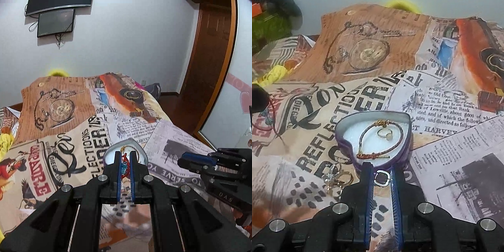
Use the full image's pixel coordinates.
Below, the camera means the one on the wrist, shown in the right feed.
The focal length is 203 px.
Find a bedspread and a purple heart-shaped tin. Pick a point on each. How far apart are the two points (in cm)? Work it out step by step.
Bedspread: pixel (484, 161), depth ≈ 22.8 cm
Purple heart-shaped tin: pixel (406, 143), depth ≈ 23.8 cm
Offset across the image ≈ 10.3 cm
Depth offset = 23.8 - 22.8 = 1.0 cm
Straight-line distance = sqrt(offset across the image^2 + depth offset^2) = sqrt(10.3^2 + 1.0^2) = 10.3 cm
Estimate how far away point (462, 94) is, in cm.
33.9
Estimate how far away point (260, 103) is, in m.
0.120
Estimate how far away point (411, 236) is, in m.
0.066
